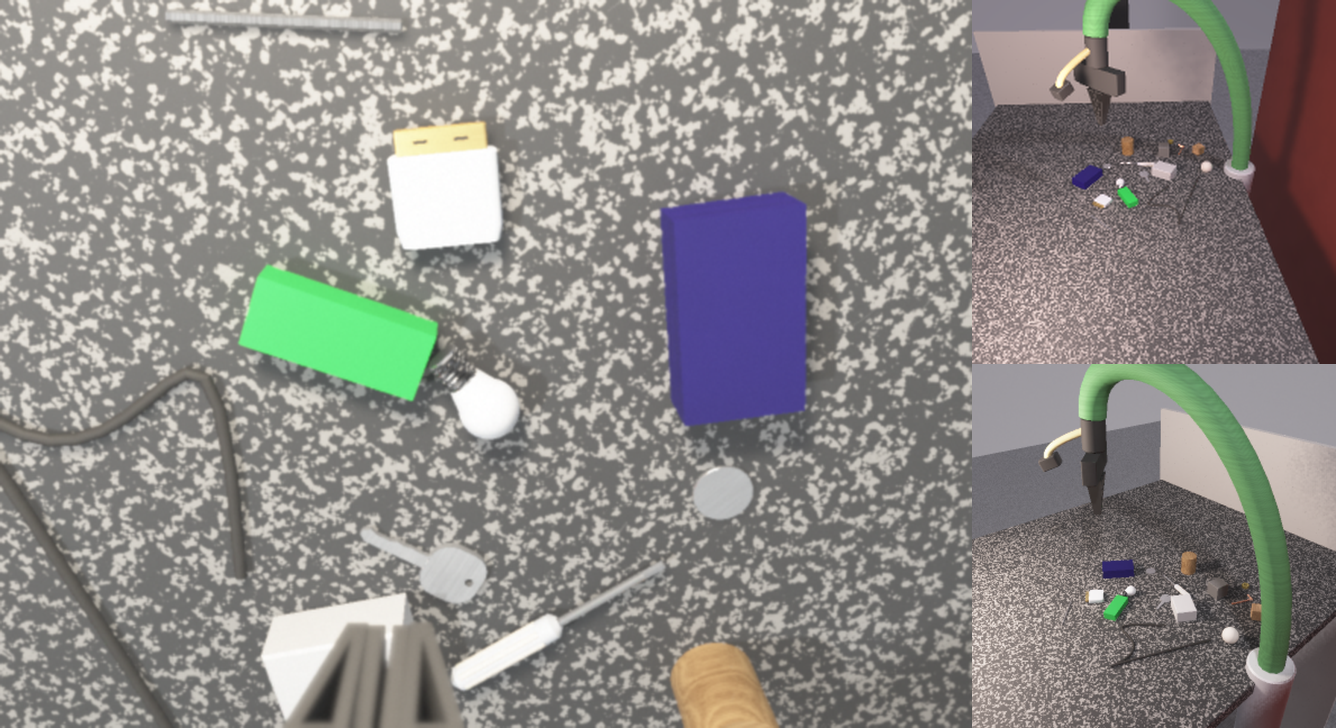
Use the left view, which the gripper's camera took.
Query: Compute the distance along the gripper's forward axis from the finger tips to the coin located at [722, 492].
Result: approx. 22.4 centimeters
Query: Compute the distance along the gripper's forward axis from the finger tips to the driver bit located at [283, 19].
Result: approx. 22.5 centimeters
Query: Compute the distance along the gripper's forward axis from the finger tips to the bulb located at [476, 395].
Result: approx. 20.6 centimeters
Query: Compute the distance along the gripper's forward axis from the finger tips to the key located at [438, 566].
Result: approx. 22.0 centimeters
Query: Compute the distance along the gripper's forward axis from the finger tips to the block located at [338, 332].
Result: approx. 21.1 centimeters
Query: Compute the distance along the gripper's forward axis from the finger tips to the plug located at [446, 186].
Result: approx. 21.6 centimeters
